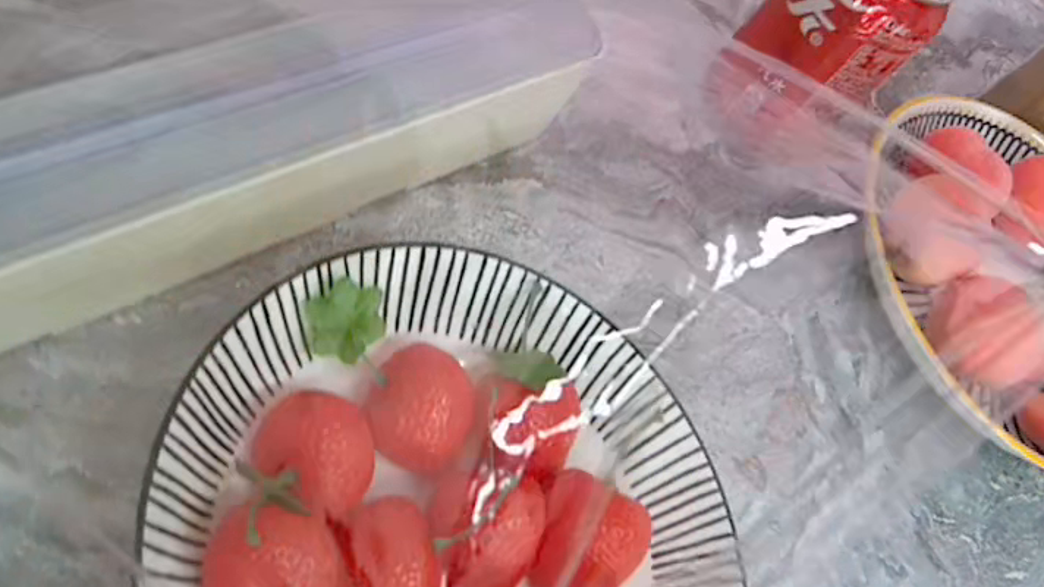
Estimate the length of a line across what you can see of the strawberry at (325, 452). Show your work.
Physical size ≈ 3.9 cm
Edge pixels: (269, 409), (370, 486)
Apparent size = √((370 − 269)² + (486 − 409)²) = 127 px
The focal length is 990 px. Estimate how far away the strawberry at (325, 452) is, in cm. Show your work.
Depth = focal length × physical size / apparent size = 990 × 3.9 / 127 = 30.4 cm
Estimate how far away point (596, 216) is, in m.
0.449
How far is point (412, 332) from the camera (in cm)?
36.4
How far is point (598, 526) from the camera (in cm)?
33.0
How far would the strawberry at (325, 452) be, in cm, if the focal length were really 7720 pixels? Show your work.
Depth = focal length × physical size / apparent size = 7720 × 3.9 / 127 = 237.1 cm
